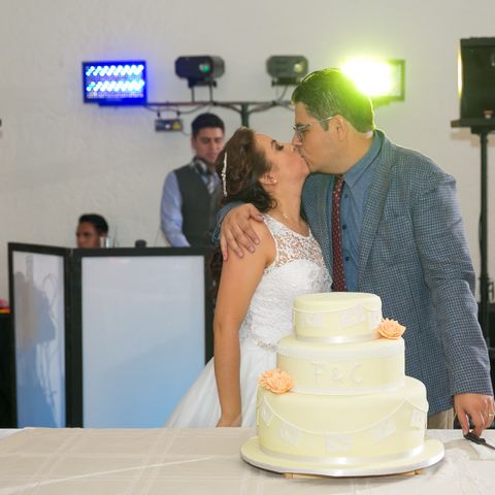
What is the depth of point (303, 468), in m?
1.688
